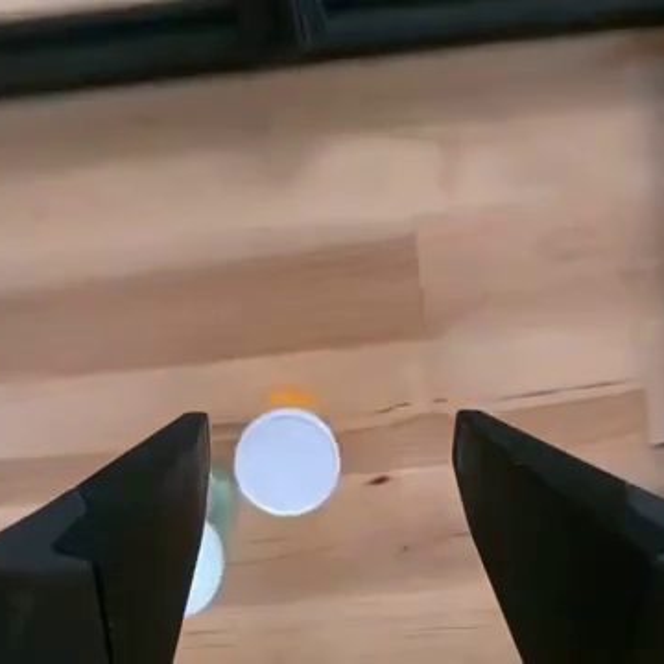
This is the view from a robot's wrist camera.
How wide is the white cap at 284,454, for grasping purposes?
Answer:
26 millimeters
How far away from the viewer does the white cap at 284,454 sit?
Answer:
148 millimeters
